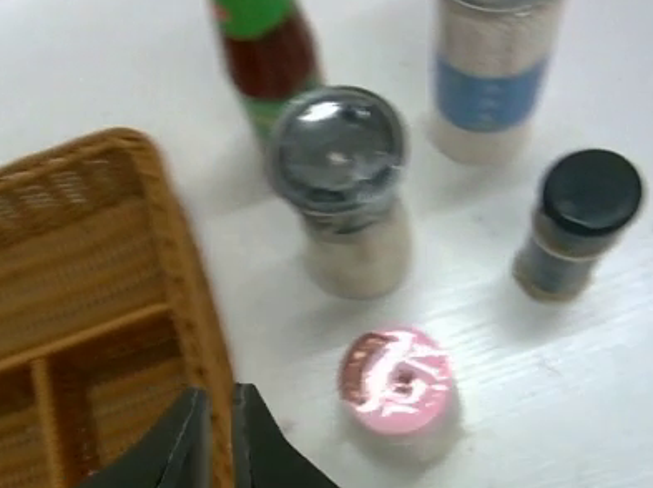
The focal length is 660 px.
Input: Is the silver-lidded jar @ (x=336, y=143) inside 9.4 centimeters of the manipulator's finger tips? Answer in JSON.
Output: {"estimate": false}
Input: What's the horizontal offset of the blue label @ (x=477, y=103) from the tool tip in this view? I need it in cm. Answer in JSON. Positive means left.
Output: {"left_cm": -13.0}
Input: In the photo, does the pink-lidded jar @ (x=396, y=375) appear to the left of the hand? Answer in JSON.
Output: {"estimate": false}
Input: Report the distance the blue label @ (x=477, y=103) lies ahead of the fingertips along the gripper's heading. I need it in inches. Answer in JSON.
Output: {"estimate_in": 8.7}
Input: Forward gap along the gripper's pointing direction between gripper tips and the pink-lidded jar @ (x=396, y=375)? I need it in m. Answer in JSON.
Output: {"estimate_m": 0.076}
